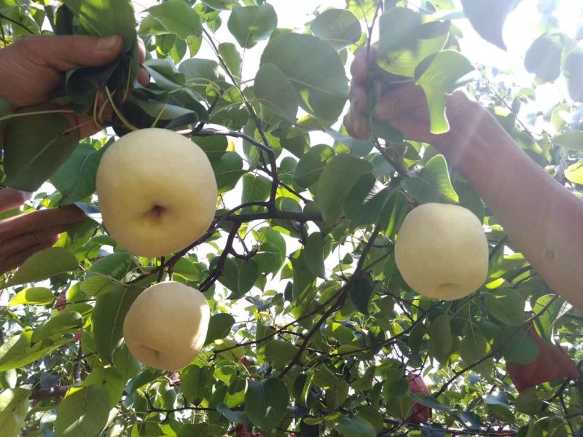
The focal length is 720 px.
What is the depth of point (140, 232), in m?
0.525
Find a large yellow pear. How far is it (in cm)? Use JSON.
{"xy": [155, 192], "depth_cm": 50.5}
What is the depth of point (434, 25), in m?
0.573
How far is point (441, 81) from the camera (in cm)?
57.6
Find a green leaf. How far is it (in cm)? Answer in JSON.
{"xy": [310, 73], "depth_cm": 58.8}
